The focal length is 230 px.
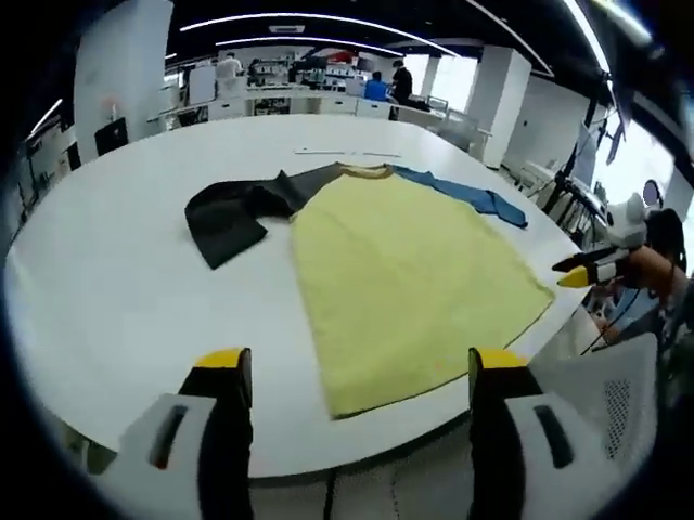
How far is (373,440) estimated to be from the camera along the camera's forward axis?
0.13 meters

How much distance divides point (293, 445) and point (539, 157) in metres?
5.50

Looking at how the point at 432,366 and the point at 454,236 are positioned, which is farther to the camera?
the point at 454,236

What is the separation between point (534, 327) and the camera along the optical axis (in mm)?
228

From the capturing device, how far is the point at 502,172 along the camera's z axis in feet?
12.57

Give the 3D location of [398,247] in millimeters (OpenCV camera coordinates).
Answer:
(53, -10, 295)

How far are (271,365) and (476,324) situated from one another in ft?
0.70

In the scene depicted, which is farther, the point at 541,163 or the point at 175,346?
the point at 541,163

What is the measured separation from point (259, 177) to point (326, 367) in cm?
35.8

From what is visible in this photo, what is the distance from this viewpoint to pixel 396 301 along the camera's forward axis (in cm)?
23.2

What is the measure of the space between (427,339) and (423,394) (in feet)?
0.18

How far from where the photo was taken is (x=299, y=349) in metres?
0.18

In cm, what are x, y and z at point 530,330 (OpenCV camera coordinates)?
(22.7, 9.9, 22.4)

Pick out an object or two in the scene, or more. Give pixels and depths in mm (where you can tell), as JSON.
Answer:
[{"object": "yellow-bodied garment", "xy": [408, 284], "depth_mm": 251}, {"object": "large rounded tabletop", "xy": [119, 313]}]

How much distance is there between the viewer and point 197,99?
54.11 inches

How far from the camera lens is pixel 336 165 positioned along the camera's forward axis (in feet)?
1.49

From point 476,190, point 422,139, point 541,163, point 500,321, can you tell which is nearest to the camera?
point 500,321

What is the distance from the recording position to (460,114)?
95.39 inches
